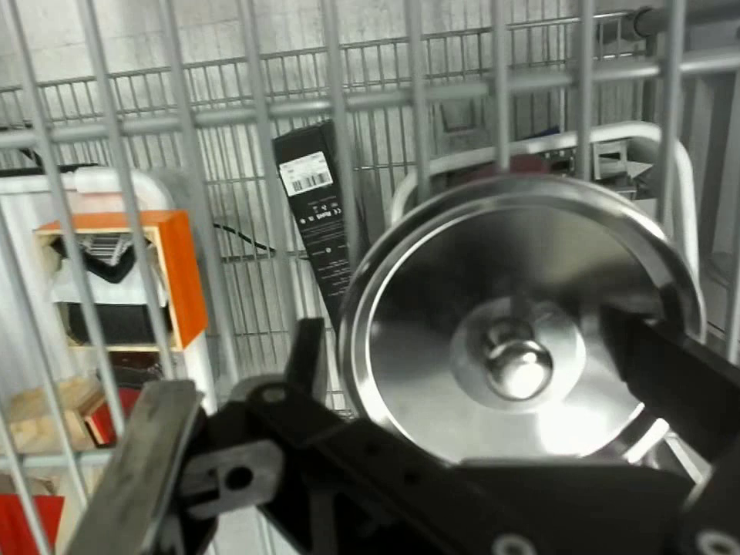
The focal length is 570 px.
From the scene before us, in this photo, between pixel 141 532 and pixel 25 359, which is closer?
pixel 141 532

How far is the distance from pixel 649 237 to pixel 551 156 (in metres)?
0.459

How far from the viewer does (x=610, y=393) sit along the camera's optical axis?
0.185 meters

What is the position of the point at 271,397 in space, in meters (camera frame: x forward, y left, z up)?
(0.112, 0.019, -0.024)

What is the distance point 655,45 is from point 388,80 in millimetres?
320

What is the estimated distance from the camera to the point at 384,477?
0.277 feet

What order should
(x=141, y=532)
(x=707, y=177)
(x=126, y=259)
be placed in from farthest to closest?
(x=707, y=177)
(x=126, y=259)
(x=141, y=532)

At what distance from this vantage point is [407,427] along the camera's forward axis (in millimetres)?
198

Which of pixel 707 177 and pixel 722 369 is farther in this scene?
pixel 707 177

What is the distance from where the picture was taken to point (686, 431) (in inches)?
5.18

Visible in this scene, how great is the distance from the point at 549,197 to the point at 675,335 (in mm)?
55

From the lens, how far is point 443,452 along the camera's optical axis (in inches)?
7.82

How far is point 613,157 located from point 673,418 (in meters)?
0.519

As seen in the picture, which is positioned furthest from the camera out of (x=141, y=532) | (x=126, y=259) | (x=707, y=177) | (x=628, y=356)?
(x=707, y=177)

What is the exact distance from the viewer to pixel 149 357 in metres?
0.597

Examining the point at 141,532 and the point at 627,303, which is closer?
the point at 141,532

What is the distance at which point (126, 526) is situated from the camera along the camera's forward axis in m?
0.081

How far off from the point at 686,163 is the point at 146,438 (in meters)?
0.610

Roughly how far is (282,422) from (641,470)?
6.4 cm

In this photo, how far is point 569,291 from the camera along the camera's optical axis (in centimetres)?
17.7

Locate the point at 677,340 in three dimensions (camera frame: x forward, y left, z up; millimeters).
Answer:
(138, -76, -16)

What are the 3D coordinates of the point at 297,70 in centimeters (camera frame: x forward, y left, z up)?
(75.5, 9.5, 27.5)

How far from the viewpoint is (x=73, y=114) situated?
0.810 metres
